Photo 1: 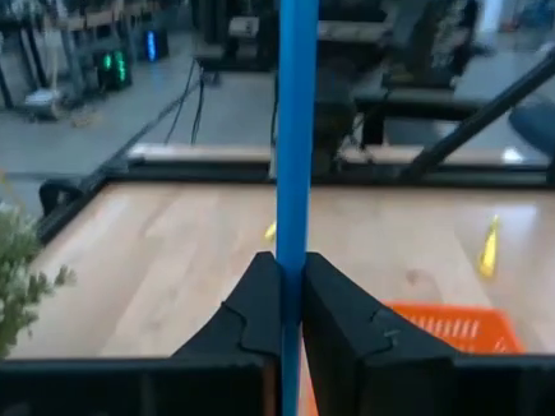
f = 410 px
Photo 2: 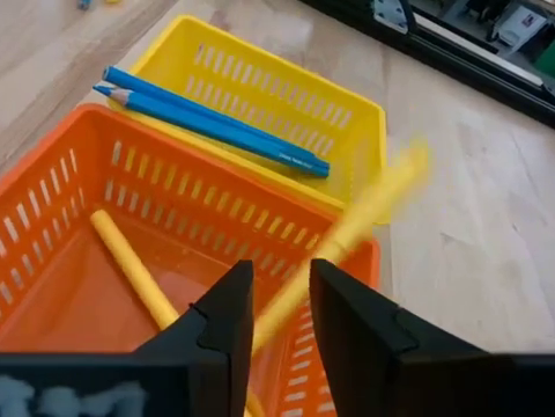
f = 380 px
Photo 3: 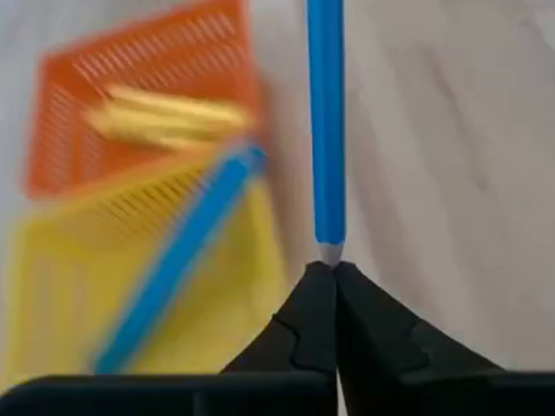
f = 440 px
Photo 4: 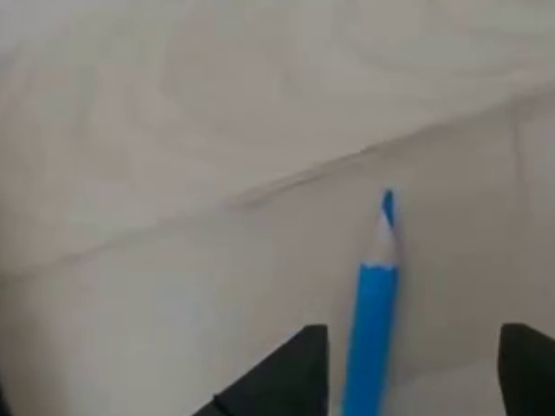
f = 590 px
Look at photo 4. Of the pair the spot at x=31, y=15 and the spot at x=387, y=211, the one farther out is the spot at x=31, y=15.
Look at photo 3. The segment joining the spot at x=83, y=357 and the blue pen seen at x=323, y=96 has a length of 24.6 cm.
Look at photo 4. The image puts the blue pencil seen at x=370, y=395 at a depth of 11.9 cm.
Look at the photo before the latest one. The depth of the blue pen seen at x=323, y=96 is 9.5 cm.
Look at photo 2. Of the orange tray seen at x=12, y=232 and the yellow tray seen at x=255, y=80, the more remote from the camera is the yellow tray.
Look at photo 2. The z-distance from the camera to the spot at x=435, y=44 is 54.0 cm.
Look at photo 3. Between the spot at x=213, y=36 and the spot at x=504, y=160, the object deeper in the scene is the spot at x=213, y=36.
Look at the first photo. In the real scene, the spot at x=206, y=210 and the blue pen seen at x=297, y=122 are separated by 54.4 cm, point to point.
